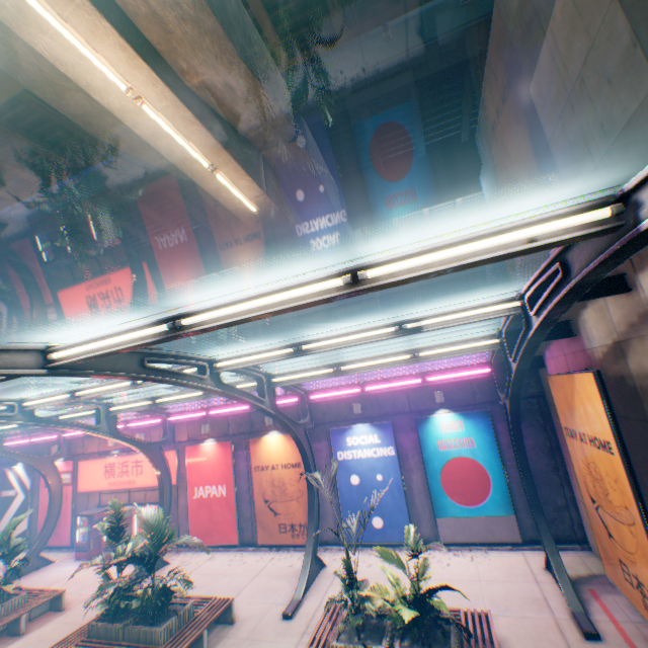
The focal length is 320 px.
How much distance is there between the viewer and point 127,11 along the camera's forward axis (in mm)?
5887

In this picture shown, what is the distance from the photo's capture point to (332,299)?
11.3 feet

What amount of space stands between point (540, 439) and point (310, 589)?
9152mm

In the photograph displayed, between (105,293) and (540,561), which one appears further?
(105,293)

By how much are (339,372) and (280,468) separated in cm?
673

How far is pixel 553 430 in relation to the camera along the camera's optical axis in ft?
36.7

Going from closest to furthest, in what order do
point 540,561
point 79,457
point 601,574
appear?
1. point 601,574
2. point 540,561
3. point 79,457

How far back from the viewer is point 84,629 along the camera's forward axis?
888 cm

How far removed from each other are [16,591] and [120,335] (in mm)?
13692

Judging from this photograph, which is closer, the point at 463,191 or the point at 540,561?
the point at 540,561

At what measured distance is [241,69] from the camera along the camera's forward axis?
722 centimetres

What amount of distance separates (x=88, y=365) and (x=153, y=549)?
630cm

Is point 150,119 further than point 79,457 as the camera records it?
No

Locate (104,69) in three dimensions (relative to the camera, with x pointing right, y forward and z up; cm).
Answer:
(-412, 609, 478)

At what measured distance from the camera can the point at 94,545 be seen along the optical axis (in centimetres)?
1567

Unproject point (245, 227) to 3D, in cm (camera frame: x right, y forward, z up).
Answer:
(-333, 1374, 410)

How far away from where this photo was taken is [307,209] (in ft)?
42.8

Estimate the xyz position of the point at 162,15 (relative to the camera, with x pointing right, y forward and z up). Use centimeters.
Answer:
(-300, 602, 573)

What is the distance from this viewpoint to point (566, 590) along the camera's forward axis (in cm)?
806

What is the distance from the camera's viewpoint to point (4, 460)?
2023cm

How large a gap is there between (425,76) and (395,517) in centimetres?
1547

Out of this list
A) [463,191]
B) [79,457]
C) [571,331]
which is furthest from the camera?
[79,457]

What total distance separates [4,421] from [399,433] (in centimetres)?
1298
